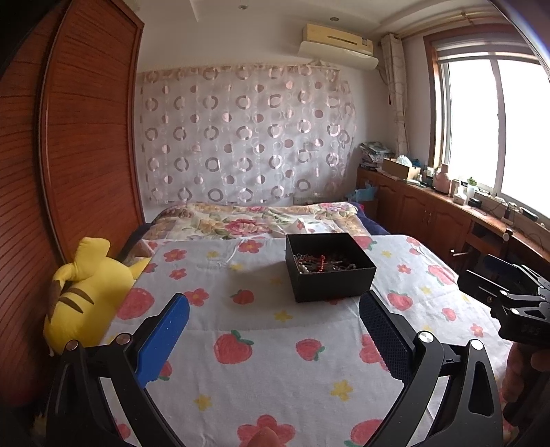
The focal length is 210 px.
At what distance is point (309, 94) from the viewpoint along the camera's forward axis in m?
1.778

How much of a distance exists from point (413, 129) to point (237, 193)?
1997 millimetres

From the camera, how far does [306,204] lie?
7.493 ft

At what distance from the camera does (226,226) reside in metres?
1.196

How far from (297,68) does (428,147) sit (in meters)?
1.509

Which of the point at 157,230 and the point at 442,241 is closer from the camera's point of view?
the point at 157,230

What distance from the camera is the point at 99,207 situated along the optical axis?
70.3 centimetres

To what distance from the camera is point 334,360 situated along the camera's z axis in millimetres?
215

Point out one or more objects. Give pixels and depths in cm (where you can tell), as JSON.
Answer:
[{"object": "yellow plush toy", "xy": [86, 292]}, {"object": "black open box", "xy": [328, 271]}, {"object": "wooden counter", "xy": [447, 213], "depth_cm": 109.2}, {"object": "wooden wardrobe", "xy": [69, 154]}, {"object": "floral quilt", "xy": [254, 220], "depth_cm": 130.7}]

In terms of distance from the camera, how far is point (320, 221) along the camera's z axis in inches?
50.91

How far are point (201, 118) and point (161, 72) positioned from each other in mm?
740

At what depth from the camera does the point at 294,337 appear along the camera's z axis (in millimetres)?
250

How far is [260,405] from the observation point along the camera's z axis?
0.165 metres

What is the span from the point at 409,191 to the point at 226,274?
1.682 m

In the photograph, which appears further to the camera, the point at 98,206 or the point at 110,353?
the point at 98,206

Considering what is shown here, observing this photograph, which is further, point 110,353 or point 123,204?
point 123,204

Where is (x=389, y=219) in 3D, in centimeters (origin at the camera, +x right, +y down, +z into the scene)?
(105.7, -13.4, 174.7)

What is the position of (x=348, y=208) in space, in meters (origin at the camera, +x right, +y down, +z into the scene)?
(0.518, -0.177, 1.418)
